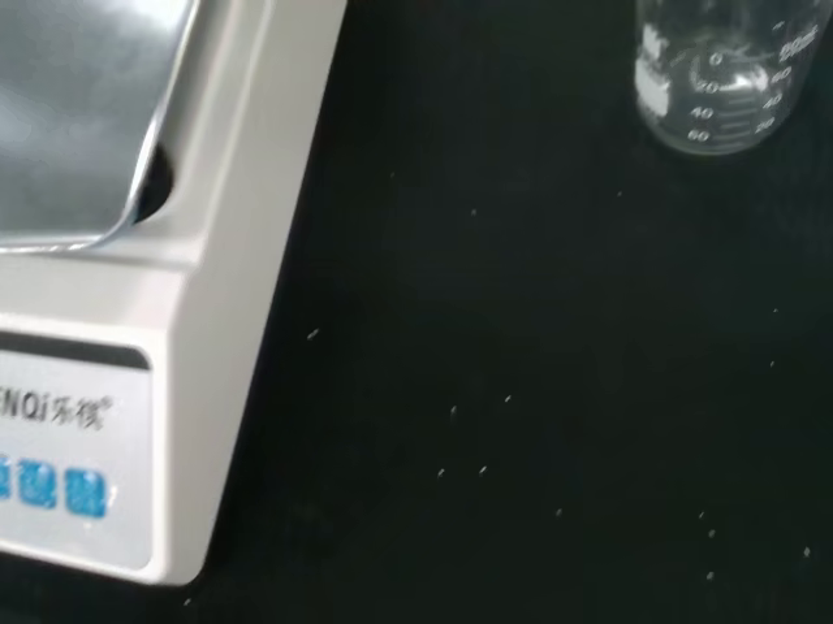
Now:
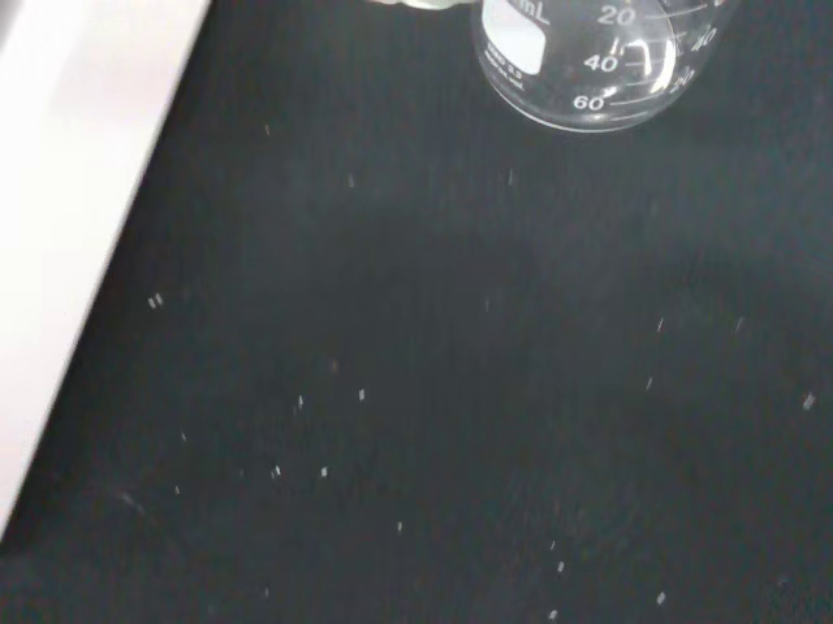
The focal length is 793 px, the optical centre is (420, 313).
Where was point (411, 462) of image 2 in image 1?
[563, 456]
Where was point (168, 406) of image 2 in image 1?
[338, 425]
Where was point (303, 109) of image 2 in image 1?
[421, 151]
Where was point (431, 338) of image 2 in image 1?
[565, 344]
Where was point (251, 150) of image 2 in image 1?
[379, 192]
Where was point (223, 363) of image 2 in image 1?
[381, 383]
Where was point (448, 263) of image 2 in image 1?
[571, 275]
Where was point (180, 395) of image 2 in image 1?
[347, 415]
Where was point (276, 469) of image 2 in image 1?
[442, 473]
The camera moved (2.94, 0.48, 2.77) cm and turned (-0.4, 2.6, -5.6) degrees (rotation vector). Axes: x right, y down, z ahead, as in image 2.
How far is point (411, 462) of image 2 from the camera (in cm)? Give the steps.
Same point in image 1: (563, 456)
Lens distortion: small
Without the rotation = (563, 456) rotated by (0.4, -2.6, 5.6) degrees = (512, 461)
Parallax in x = 512 - 411 = 101 px
Pixels from centre = 512 - 420 = 92 px
Depth = (focal length * move right - pixels from centre * move ahead) / parallax = (793 * 2.94 - 92 * 2.77) / 101 = (2331.42 - 254.84) / 101 = 2076.58 / 101 = 20.6 cm
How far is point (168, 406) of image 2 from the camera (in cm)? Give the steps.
Same point in image 1: (338, 425)
Lens distortion: small
Without the rotation = (338, 425) rotated by (0.4, -2.6, 5.6) degrees = (291, 410)
Parallax in x = 291 - 168 = 123 px
Pixels from centre = 291 - 420 = -129 px
Depth = (focal length * move right - pixels from centre * move ahead) / parallax = (793 * 2.94 - (-129) * 2.77) / 123 = (2331.42 - (-357.33)) / 123 = 2688.75 / 123 = 21.9 cm
